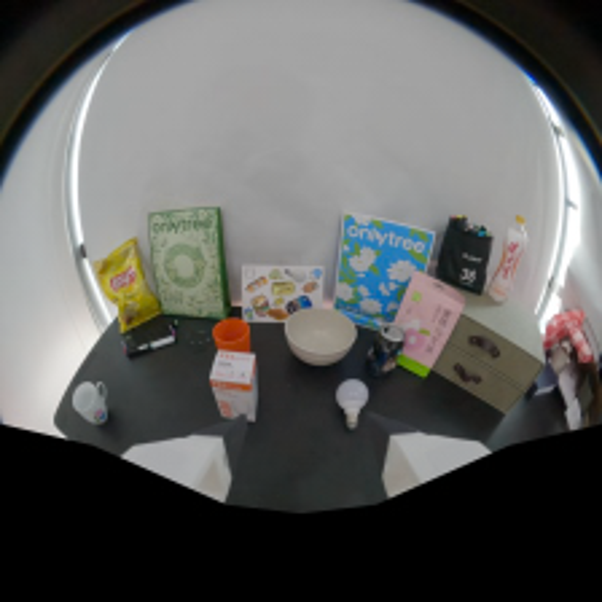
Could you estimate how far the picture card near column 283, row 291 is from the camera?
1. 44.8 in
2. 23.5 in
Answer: 2. 23.5 in
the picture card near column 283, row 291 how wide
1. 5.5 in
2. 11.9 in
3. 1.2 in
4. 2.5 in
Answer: 1. 5.5 in
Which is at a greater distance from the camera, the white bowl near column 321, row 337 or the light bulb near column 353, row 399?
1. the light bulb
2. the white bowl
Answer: 2. the white bowl
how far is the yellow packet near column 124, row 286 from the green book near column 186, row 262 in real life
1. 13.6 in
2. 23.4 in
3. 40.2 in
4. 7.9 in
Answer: 4. 7.9 in
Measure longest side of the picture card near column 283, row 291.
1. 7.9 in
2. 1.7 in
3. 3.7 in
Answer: 1. 7.9 in
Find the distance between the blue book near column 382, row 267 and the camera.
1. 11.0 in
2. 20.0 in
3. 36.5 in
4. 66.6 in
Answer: 2. 20.0 in
